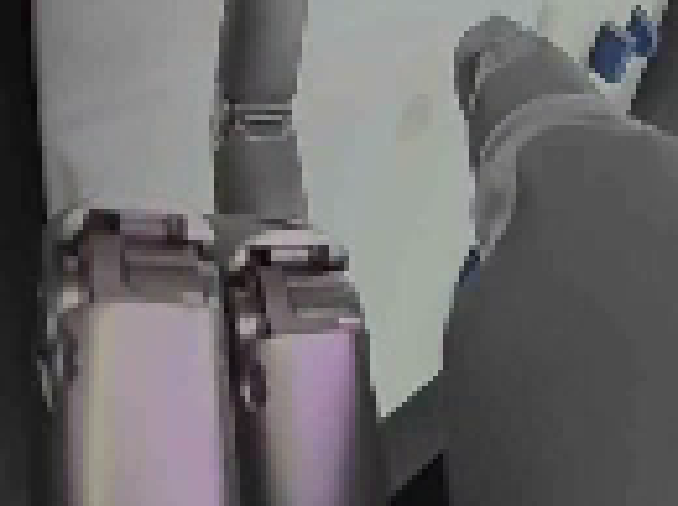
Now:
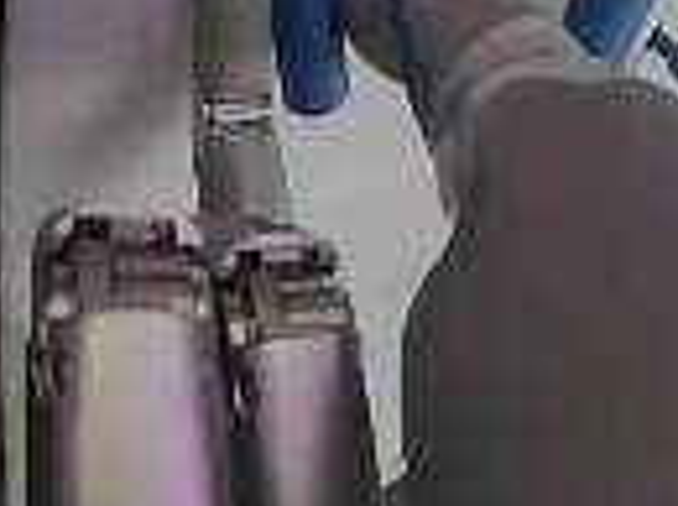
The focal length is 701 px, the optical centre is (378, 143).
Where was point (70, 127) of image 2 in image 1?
out of view
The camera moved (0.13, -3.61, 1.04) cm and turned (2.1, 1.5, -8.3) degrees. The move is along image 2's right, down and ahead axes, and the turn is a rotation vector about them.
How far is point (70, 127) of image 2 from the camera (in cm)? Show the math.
Same point in image 1: out of view, so can't triangulate
Depth: about 12.7 cm
